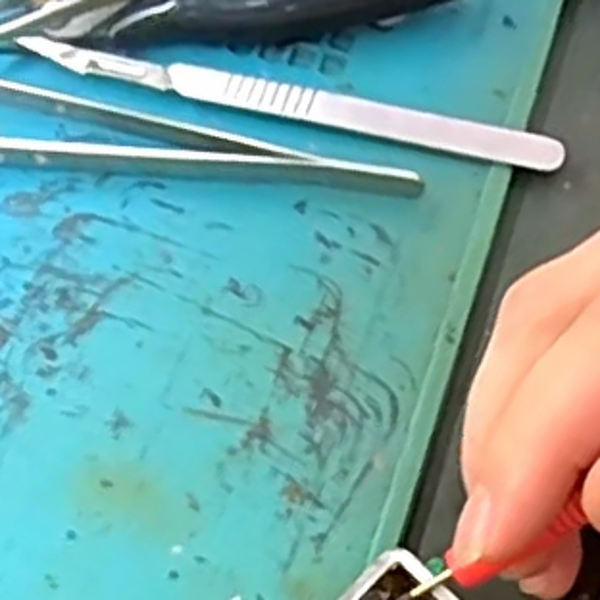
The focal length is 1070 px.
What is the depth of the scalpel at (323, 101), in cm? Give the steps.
Opposite edges: (19, 46), (564, 160)
Actual size ~ 13.7 cm
Size in pixels = sqrt((564 - 19)**2 + (160 - 46)**2) = 557 px
Distance from the camera = focal length * actual size / size in pixels = 1070 * 13.7 / 557 = 26.3 cm
